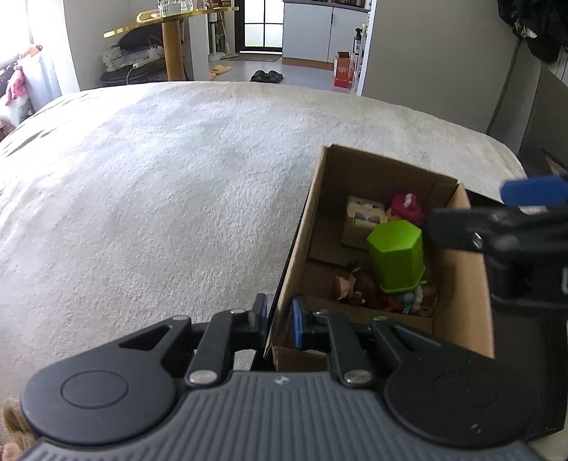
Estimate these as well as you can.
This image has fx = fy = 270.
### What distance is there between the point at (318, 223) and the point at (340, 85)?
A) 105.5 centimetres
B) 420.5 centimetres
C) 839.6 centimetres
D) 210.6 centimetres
D

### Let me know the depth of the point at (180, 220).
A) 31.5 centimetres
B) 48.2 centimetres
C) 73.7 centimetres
A

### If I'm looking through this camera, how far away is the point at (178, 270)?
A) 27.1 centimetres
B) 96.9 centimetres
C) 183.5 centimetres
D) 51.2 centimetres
A

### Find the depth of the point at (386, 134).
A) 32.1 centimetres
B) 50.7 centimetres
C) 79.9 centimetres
B

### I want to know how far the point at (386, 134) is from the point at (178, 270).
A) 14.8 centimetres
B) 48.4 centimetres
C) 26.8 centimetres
B

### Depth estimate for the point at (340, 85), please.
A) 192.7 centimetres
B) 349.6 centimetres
A

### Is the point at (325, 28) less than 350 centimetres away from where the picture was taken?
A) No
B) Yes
B

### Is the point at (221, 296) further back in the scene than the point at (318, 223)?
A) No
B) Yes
A

